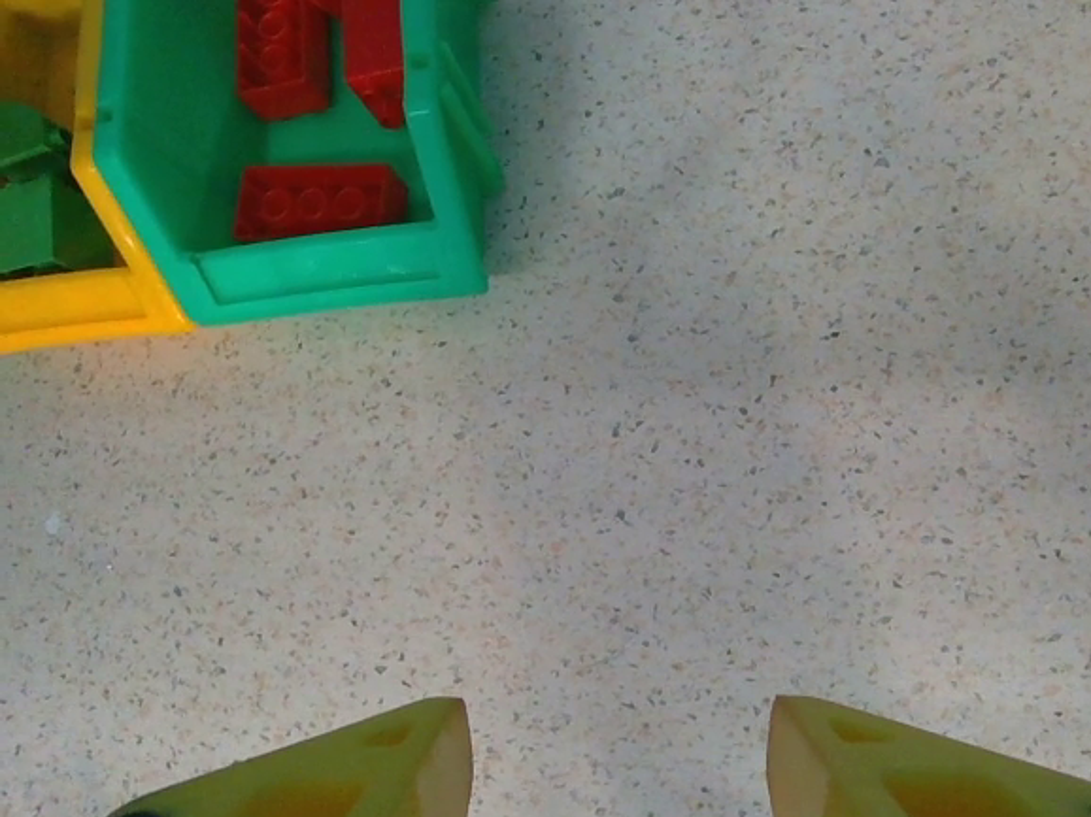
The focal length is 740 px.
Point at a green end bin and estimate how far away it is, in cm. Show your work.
Location: (178, 140)
Edges: (97, 162), (499, 162)
Size in pixels = 499 - 97 = 402 px
Actual size ≈ 13.6 cm
Depth = focal length × actual size / size in pixels = 740 × 13.6 / 402 = 25.0 cm
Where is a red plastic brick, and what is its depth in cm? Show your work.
Location: (287, 202)
Edges: (238, 204), (406, 201)
Size in pixels = √((406 - 238)² + (204 - 201)²) = 168 px
Actual size ≈ 6.8 cm
Depth = focal length × actual size / size in pixels = 740 × 6.8 / 168 = 30.0 cm
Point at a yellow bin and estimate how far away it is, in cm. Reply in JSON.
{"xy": [48, 36], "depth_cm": 35.4}
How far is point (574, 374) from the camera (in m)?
0.287
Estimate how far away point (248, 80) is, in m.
0.305
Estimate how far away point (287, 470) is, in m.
0.305
